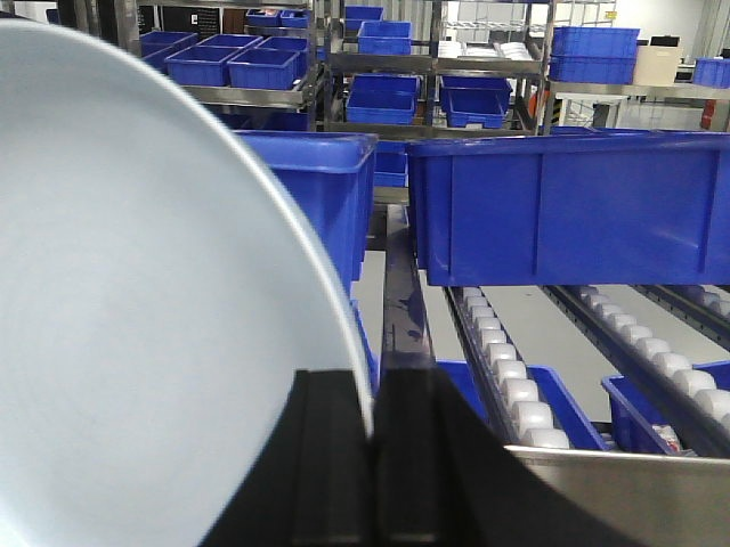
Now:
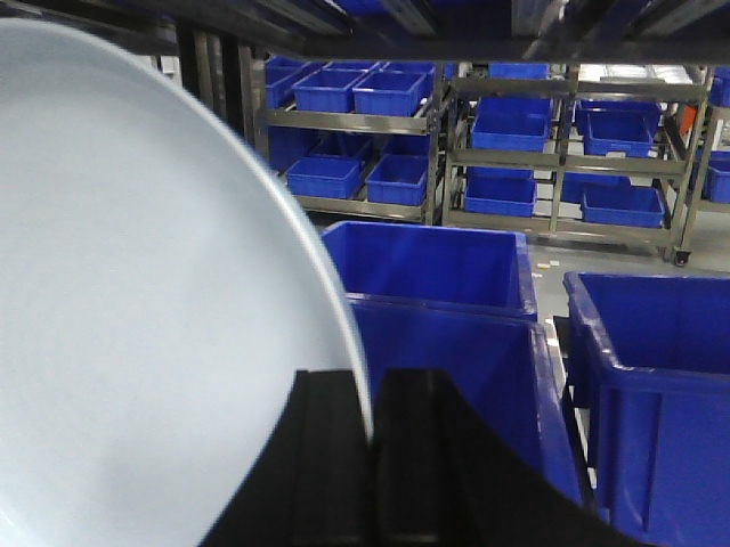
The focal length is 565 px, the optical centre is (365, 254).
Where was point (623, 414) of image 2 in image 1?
[424, 183]
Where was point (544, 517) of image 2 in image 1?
on the gripper
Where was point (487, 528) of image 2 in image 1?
on the gripper
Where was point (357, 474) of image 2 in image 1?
on the gripper
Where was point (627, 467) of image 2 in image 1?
[431, 228]
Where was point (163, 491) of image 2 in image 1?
out of view
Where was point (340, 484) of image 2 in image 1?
on the gripper
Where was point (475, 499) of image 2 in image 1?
on the gripper
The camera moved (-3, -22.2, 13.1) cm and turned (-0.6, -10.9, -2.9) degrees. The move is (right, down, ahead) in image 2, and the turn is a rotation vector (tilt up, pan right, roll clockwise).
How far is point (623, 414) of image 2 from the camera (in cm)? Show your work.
Match in image 1: (424, 183)
Lens distortion: small
Without the rotation = (424, 183) rotated by (0.6, 10.9, 2.9) degrees = (540, 180)
Parallax in y = 180 - 414 = -234 px
Pixels from centre = 180 - 254 = -74 px
Depth = (focal length * move down - pixels from centre * move ahead) / parallax = (565 * (-22.2) - (-74) * 13.1) / (-234) = (-12543 - (-969.4)) / (-234) = -11573.6 / (-234) = 49.5 cm
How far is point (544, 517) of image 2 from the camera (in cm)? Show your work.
Match in image 1: it moves with the camera, so can't triangulate
Depth ≈ 7.1 cm
